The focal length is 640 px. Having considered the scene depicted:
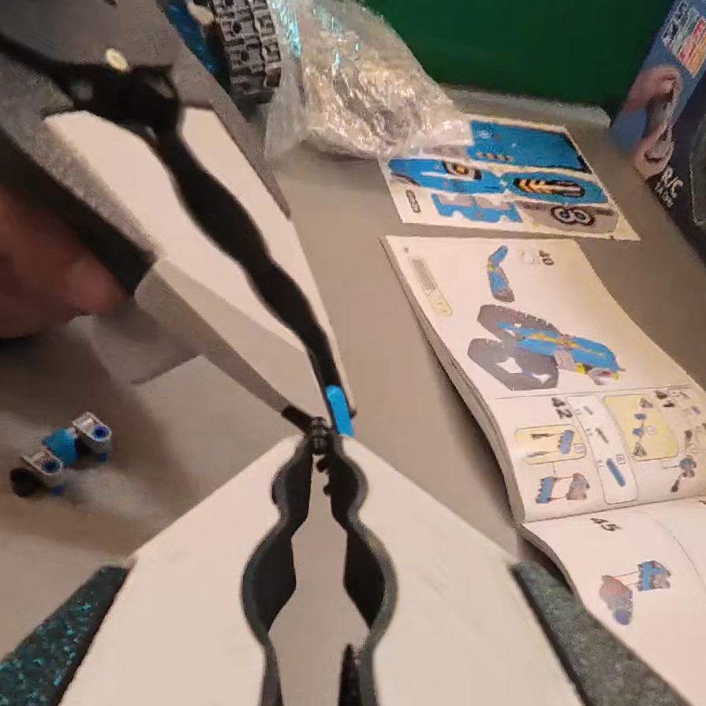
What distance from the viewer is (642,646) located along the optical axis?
21.9 centimetres

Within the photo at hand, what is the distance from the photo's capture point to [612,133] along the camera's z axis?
21.62 inches

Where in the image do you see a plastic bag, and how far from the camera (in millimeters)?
(356,77), 398 millimeters

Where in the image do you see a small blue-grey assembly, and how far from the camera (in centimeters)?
(61, 454), 21.5 centimeters

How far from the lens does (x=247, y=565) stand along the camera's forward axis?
0.089 metres

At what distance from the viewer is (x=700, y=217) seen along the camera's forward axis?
45.7 centimetres

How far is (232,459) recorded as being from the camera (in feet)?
0.809

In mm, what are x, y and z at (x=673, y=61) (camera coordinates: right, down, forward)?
(211, -179, 493)

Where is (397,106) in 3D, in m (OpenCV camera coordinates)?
(0.023, -0.127, 0.400)

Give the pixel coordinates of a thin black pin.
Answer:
(318, 429)

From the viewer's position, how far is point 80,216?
15.9cm

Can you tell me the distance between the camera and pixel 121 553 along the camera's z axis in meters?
0.206

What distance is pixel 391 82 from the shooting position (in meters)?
0.401
